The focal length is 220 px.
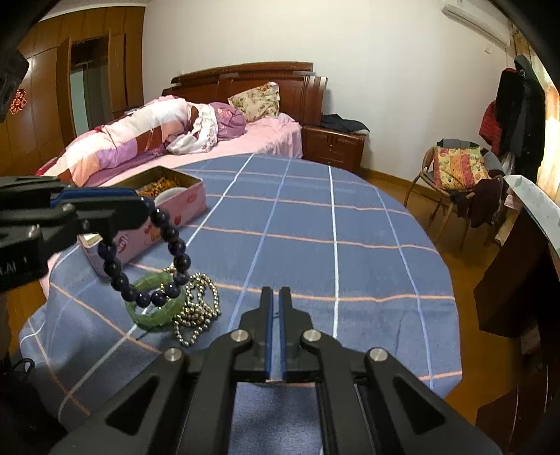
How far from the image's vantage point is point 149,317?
0.163 metres

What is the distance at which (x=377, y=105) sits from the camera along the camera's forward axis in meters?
1.539

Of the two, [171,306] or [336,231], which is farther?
[336,231]

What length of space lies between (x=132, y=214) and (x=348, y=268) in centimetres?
21.4

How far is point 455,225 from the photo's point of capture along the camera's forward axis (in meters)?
1.359

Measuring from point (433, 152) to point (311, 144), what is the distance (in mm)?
996

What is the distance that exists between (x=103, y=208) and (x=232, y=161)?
0.414 meters

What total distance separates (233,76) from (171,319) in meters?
2.346

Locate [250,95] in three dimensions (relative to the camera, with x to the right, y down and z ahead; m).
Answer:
(-0.202, -1.276, 1.584)

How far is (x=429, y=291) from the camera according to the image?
0.621ft

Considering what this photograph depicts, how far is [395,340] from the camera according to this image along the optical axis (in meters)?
0.152

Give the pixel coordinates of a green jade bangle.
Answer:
(153,320)

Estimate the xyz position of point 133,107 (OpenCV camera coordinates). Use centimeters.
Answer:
(-207.0, -195.7, 223.8)

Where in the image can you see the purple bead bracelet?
(174, 245)

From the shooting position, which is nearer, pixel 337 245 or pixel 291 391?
pixel 291 391

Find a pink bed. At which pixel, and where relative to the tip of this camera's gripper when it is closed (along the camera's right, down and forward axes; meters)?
(265,137), offset (-0.050, -0.710, 1.174)

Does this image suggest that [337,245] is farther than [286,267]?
Yes

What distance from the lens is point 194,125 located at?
3.514ft

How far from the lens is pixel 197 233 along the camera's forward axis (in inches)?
10.97

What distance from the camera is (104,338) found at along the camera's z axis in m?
0.142
